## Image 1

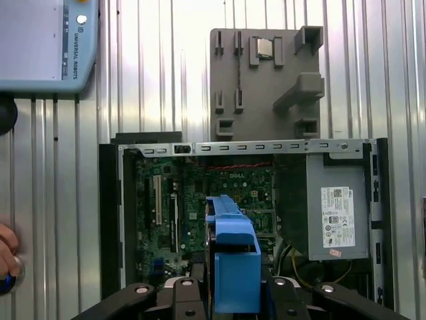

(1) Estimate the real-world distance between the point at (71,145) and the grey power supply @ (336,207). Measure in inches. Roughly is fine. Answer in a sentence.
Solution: The real-world distance between the point at (71,145) and the grey power supply @ (336,207) is approximately 18 inches.
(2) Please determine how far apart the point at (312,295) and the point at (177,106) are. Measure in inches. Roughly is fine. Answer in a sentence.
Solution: The Euclidean distance from the point at (312,295) to the point at (177,106) measures 17 inches.
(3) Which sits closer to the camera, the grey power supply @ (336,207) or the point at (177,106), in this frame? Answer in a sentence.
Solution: Checking the grey power supply @ (336,207) against the point at (177,106), the one with less depth is the grey power supply @ (336,207).
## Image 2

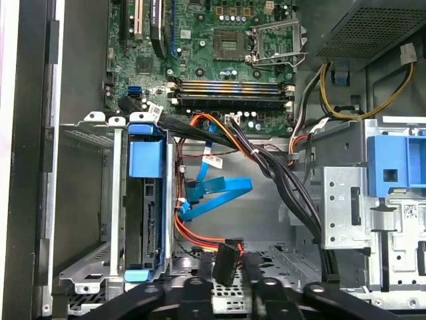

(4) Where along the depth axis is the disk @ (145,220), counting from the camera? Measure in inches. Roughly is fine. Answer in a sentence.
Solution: The disk @ (145,220) appears at a camera distance of 8 inches.
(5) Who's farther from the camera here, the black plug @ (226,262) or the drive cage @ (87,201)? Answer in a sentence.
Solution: Comparing the drive cage @ (87,201) and the black plug @ (226,262), the more distant object is the drive cage.
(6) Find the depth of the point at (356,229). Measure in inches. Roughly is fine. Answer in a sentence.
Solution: The point at (356,229) has a depth from the camera of 8 inches.
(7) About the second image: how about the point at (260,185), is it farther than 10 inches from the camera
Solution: Yes
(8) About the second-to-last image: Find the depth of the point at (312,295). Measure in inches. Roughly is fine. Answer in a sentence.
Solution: The point at (312,295) has a depth from the camera of 4 inches.
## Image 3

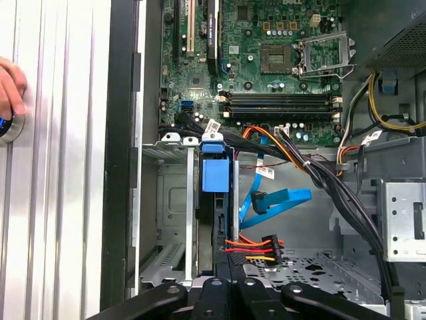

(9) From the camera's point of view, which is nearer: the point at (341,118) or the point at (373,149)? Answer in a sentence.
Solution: Measured from the camera, the closer of the point at (341,118) and the point at (373,149) is the point at (373,149).
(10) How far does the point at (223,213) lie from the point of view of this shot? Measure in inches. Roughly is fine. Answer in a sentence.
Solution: The range from the camera to the point at (223,213) is 9 inches.
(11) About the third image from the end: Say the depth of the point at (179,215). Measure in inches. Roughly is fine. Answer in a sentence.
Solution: Relative to the camera, the point at (179,215) sits at a depth of 16 inches.
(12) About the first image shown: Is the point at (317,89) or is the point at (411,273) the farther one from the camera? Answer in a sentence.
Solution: Of the pair the point at (317,89) and the point at (411,273), the one farther out is the point at (411,273).
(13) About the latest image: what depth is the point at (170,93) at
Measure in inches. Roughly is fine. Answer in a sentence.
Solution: The camera sees the point at (170,93) at a depth of 14 inches.
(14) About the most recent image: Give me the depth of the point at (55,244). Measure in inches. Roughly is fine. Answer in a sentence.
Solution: The point at (55,244) appears at a camera distance of 15 inches.
